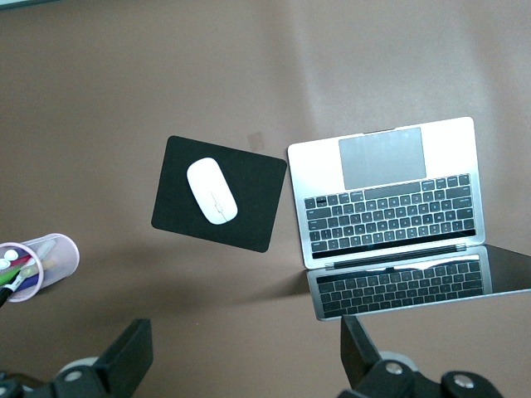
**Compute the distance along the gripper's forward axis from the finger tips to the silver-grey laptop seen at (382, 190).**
0.368 m.

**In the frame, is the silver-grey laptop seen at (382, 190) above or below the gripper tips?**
Above.

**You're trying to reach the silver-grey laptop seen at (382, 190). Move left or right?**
Right.

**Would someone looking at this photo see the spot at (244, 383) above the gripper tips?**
No.

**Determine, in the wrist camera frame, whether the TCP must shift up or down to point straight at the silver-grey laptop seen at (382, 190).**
Up.

